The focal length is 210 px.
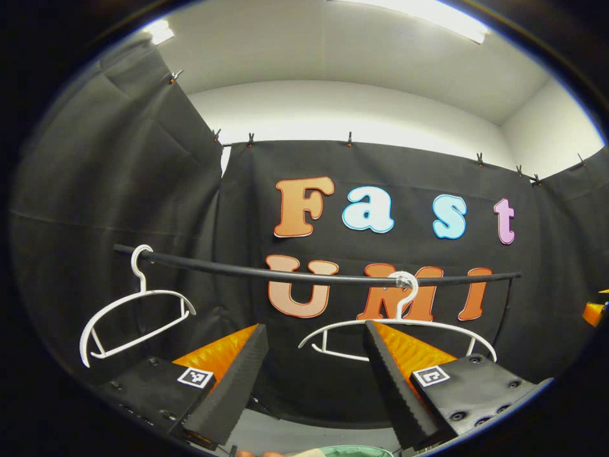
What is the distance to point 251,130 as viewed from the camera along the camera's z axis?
1348 millimetres

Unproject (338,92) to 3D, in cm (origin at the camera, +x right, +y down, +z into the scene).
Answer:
(32.5, -156.9, 163.9)

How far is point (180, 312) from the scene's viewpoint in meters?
0.725

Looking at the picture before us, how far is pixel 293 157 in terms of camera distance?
3.826ft

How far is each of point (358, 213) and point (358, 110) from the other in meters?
1.324

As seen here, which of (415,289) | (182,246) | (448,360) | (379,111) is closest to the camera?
(448,360)

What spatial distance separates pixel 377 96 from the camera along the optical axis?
1594 millimetres

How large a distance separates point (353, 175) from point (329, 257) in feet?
1.686

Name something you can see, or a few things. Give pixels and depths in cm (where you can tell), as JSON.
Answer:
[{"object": "rail", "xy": [315, 278], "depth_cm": 30.1}, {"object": "green hamper", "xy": [357, 452]}, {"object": "cream scrap", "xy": [306, 455]}]

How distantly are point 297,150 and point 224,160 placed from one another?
0.506 m

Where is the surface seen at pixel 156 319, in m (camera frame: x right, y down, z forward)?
(-0.573, 0.387, 0.558)

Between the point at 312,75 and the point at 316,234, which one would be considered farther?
the point at 312,75

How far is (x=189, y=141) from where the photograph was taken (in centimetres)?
77.2

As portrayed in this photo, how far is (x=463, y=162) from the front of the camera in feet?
3.041

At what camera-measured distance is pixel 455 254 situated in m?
0.823

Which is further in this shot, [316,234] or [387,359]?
[316,234]

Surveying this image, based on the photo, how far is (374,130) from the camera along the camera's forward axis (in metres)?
1.173

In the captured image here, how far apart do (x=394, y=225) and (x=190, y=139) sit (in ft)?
3.598
